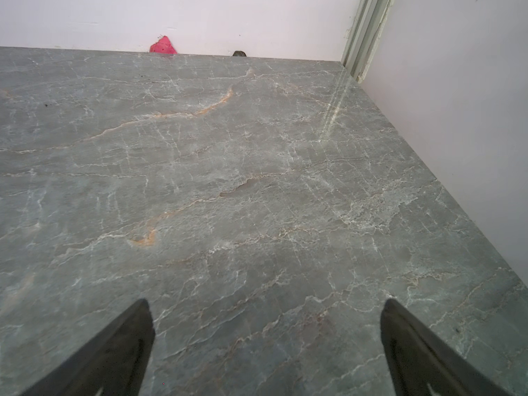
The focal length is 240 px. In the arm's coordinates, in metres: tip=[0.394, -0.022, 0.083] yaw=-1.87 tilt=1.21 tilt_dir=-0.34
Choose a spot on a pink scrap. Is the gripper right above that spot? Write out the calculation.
Pink scrap: at (163, 45)
Where the gripper would land: (252, 350)
Error right in the picture ≈ -0.159 m
Error up in the picture ≈ 0.376 m
Picture right, in the arm's axes = (cos(yaw), sin(yaw)) = (cos(-1.87), sin(-1.87)) = (-0.295, -0.956)
Picture up, in the arm's axes = (-sin(yaw), cos(yaw)) = (0.956, -0.295)
Move = error right × picture right + error up × picture up = -0.159 × (-0.295, -0.956) + 0.376 × (0.956, -0.295) = (0.406, 0.041) m
Target = tip + move = (0.394, -0.022) + (0.406, 0.041) = (0.800, 0.019) m
Distance to move = √(0.406² + 0.041²) = 0.408 m
Lined up (within 0.02 m)? 0.408 ≥ 0.02, so no
